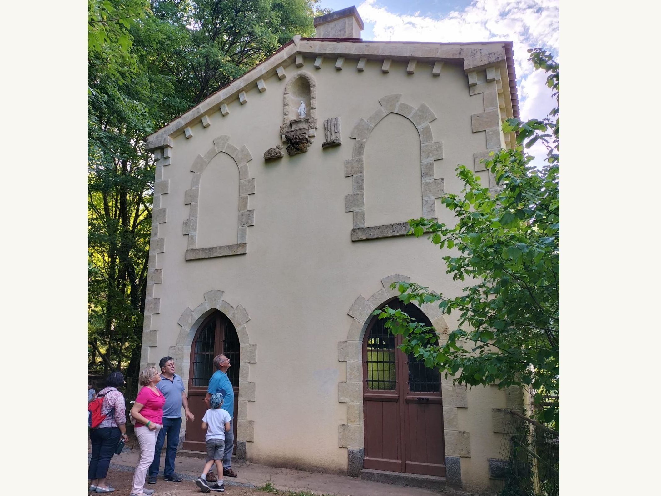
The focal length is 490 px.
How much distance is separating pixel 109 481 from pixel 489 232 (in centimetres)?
569

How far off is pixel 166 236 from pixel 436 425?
598 centimetres

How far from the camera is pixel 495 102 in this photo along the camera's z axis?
6.90 meters

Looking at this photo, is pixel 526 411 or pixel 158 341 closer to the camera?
pixel 526 411

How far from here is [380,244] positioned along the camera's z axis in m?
7.29

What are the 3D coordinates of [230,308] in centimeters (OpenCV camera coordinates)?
(-170, 103, 838)

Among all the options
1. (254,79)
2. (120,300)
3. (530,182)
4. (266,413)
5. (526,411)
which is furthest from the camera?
(120,300)

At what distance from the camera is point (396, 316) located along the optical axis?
4.57 metres

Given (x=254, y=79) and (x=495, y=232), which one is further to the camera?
(x=254, y=79)

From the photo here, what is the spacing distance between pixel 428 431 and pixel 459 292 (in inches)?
74.6

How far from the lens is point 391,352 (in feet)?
23.2

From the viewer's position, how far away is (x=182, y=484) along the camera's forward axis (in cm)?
622

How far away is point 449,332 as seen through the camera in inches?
258

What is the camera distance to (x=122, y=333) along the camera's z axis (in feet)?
44.5

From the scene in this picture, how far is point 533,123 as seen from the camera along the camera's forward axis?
3722 mm

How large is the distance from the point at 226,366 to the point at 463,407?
3.07 metres

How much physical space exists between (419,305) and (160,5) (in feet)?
44.3

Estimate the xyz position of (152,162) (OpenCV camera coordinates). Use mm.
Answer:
(-5250, -2507, 14499)

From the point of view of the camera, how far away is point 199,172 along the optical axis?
9472mm

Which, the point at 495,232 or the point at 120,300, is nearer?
the point at 495,232

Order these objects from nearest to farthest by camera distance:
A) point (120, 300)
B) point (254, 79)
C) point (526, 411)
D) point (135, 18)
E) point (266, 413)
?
point (526, 411)
point (266, 413)
point (254, 79)
point (135, 18)
point (120, 300)

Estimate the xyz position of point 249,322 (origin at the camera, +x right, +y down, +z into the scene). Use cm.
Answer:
(-134, 123, 815)

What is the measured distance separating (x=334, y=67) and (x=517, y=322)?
19.5 ft
